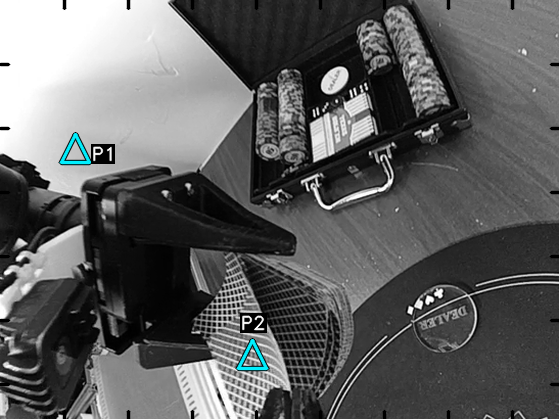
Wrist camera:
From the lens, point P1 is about 0.595 m away.
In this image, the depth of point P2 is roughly 0.134 m.
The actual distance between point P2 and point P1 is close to 0.630 m.
